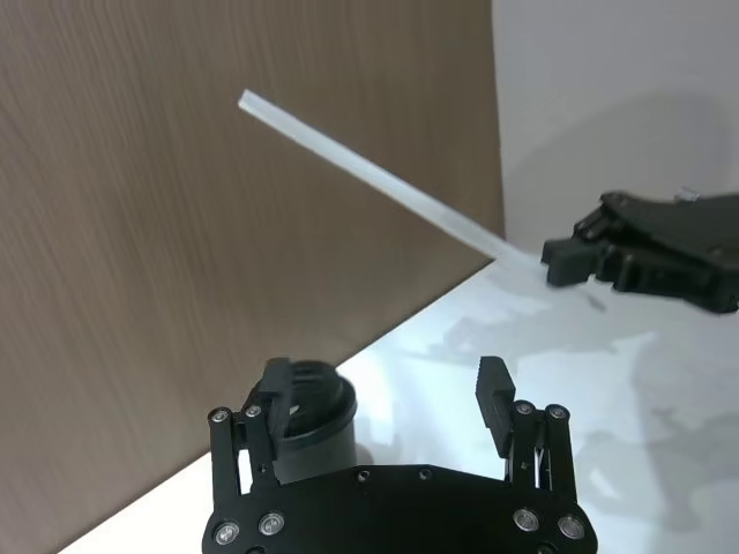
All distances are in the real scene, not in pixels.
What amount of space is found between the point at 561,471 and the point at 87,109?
0.393 metres

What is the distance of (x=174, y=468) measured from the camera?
43.8 cm

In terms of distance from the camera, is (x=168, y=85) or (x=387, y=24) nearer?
(x=168, y=85)

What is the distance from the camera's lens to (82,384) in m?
0.370

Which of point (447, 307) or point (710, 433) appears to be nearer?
point (710, 433)

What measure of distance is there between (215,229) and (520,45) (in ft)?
1.881

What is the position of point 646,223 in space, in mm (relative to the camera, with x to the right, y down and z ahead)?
(137, -28, 222)

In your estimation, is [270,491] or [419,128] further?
[419,128]

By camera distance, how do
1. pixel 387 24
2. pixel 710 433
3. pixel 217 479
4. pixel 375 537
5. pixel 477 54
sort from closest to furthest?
pixel 375 537 < pixel 217 479 < pixel 710 433 < pixel 387 24 < pixel 477 54

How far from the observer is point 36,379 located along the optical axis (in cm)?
34.6

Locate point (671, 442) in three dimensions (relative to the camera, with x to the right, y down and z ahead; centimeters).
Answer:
(25.1, 13.5, 37.3)

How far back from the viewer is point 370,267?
0.601 m

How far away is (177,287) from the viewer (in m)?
0.417

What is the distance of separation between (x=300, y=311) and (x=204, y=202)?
6.56 inches

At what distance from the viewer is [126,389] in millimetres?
396

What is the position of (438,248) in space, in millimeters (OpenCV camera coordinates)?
(108, -48, 707)

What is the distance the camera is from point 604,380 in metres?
0.464

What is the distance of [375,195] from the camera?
0.588m

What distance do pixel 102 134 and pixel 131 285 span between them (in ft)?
0.407

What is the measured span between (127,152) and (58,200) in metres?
0.065

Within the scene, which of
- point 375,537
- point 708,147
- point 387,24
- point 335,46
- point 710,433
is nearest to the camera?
point 375,537

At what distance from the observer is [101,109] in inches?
13.81

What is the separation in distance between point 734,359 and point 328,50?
0.536 metres
